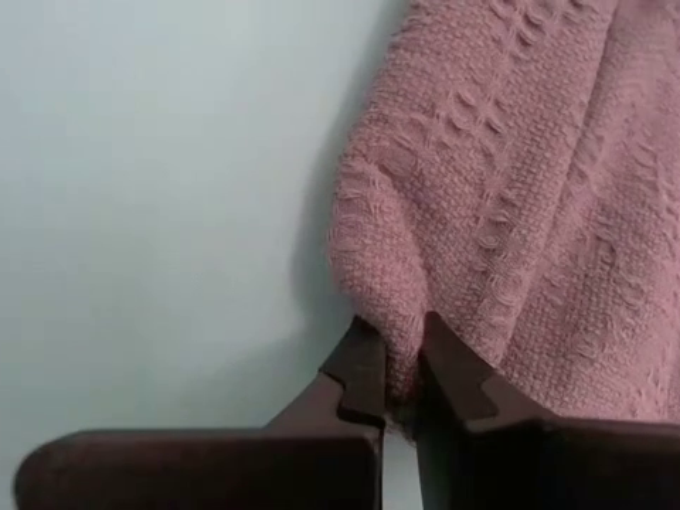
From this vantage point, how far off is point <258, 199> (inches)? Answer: 4.8
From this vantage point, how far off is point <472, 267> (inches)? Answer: 4.9
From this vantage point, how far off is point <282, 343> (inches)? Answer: 4.6
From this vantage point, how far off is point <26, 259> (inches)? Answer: 4.0
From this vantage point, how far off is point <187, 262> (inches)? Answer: 4.5
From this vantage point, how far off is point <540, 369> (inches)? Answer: 5.1
